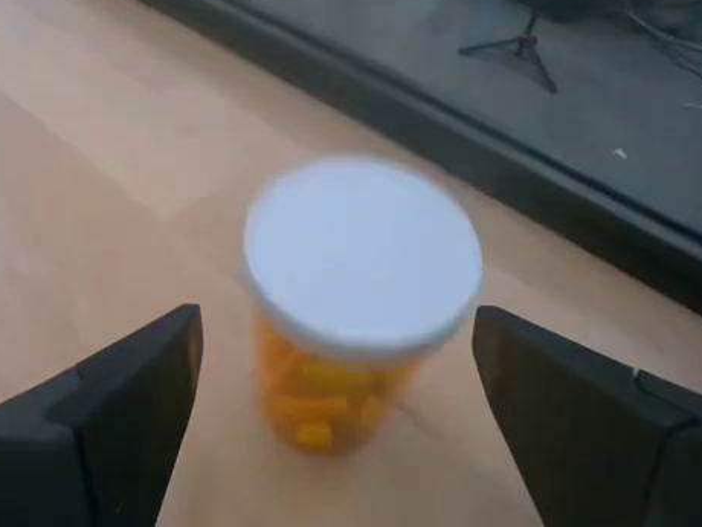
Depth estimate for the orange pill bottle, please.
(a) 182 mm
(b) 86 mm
b
